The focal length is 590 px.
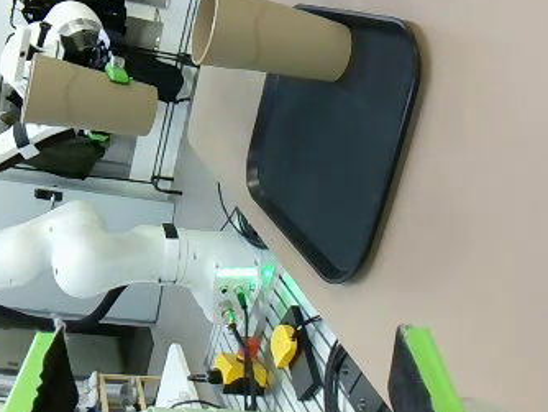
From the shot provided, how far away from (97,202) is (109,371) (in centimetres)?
185.6

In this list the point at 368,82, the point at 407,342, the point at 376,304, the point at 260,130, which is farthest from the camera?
the point at 260,130

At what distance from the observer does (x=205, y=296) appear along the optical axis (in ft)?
3.624

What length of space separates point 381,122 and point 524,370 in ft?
0.908

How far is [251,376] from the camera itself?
1035 mm

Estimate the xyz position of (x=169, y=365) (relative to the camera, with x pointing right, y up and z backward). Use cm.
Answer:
(-25.2, -39.5, -142.2)

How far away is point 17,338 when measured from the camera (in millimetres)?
5297

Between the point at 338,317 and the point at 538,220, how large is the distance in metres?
0.262

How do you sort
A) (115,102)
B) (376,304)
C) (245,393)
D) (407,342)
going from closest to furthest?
1. (407,342)
2. (376,304)
3. (115,102)
4. (245,393)

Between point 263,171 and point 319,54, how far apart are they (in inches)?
9.59

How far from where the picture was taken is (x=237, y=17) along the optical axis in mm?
554

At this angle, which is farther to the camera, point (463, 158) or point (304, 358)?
point (304, 358)

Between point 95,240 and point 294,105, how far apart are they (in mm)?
449

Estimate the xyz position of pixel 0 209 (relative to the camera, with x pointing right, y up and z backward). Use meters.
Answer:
(-2.001, -0.037, -4.064)

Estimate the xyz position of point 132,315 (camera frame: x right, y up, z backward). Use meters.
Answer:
(-1.141, -0.902, -4.696)

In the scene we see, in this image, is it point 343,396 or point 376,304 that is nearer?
point 376,304

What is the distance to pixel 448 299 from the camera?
443 mm

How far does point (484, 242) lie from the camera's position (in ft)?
1.364

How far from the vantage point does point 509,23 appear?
1.342ft

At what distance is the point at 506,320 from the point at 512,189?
0.297ft

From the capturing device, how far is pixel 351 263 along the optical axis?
1.883 ft

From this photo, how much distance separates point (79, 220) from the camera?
997 millimetres

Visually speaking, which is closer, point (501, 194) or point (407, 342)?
point (407, 342)
